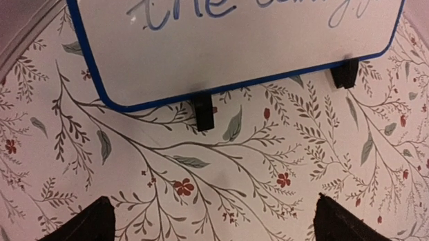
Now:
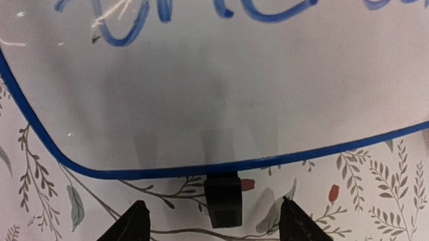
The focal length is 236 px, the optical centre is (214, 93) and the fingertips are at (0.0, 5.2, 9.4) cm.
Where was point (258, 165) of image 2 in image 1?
[217, 91]
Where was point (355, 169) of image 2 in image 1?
[278, 98]
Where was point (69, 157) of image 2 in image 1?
[113, 100]
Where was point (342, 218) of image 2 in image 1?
[276, 129]
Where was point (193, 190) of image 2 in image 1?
[182, 116]
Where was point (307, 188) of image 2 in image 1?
[249, 110]
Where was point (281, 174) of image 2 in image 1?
[232, 102]
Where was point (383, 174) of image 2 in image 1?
[299, 102]
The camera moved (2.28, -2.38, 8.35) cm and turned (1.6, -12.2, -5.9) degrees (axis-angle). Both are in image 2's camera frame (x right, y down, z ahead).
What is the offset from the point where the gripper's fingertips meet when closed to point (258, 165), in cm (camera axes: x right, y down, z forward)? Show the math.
In image 1: (217, 91)
Lens distortion: small
Corrected for the turn = (217, 91) rotated by (-1.6, 12.2, 5.9) degrees = (268, 101)
Shift in y = 101 - 165 = -64 px
Pixels from centre = 101 - 93 = 8 px
Depth = (focal length * move down - pixels from centre * move ahead) / shift = (236 * (-2.38) - 8 * 8.35) / (-64) = (-561.68 - 66.8) / (-64) = -628.48 / (-64) = 9.8 cm
Right of the camera = (x - centre x) * depth / focal length = (258 - 214) * 9.8 / 236 = 1.8 cm
Down from the camera = (y - centre y) * depth / focal length = (165 - 93) * 9.8 / 236 = 3.0 cm
From the fingertips = (right, down, depth) - fingertips = (1.8, 3.0, 9.8) - (0.0, 5.2, 9.4) = (1.8, -2.2, 0.4) cm
Between the fingers? maybe
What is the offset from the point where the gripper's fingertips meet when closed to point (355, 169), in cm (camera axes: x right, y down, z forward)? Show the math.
In image 1: (278, 98)
Lens distortion: too large to triangulate
Depth by eye ~ 11.1 cm
Right of the camera ~ 7.9 cm
Down from the camera ~ 4.2 cm
From the fingertips = (right, down, depth) - fingertips = (7.9, 4.2, 11.1) - (0.0, 5.2, 9.4) = (7.9, -1.0, 1.7) cm
Between the fingers? no
